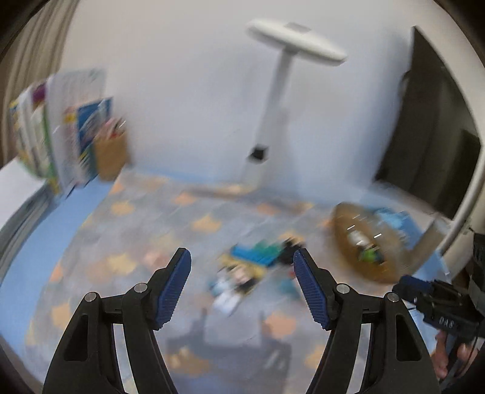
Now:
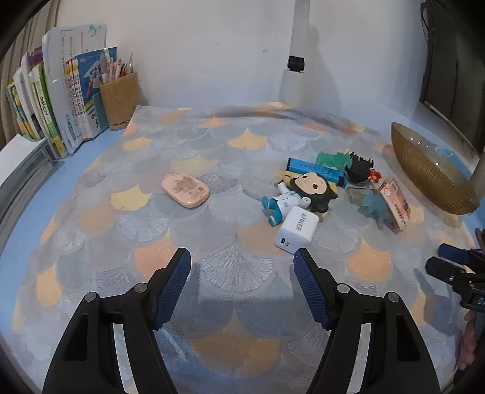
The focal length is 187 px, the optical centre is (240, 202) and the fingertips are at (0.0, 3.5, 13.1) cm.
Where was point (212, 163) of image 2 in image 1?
[179, 242]
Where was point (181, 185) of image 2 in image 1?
[158, 262]
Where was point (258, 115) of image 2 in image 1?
[220, 198]
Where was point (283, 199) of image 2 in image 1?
[220, 283]
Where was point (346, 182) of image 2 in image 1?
[275, 265]
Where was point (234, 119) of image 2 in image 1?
[202, 198]
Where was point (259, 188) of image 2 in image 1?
[209, 270]
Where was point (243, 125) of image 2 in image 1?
[207, 206]
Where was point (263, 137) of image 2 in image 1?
[220, 221]
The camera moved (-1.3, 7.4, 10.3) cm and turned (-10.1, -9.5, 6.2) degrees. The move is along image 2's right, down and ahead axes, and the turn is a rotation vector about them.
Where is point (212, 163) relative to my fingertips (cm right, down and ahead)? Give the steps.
Match in image 1: (179, 242)
Lens distortion: too large to triangulate
Estimated depth ≈ 23.5 cm
Right of the camera ≈ -3.6 cm
Down from the camera ≈ -5.1 cm
Offset = (right, down, depth) − fingertips = (-3.6, -5.1, 23.5) − (0.0, 3.5, 13.1) = (-3.6, -8.6, 10.4) cm
Between the fingers? no
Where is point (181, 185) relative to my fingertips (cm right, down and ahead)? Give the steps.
Match in image 1: (158, 262)
Lens distortion: too large to triangulate
Estimated depth ≈ 18.7 cm
Right of the camera ≈ -6.1 cm
Down from the camera ≈ -1.8 cm
Offset = (right, down, depth) − fingertips = (-6.1, -1.8, 18.7) − (0.0, 3.5, 13.1) = (-6.1, -5.3, 5.6) cm
Between the fingers? no
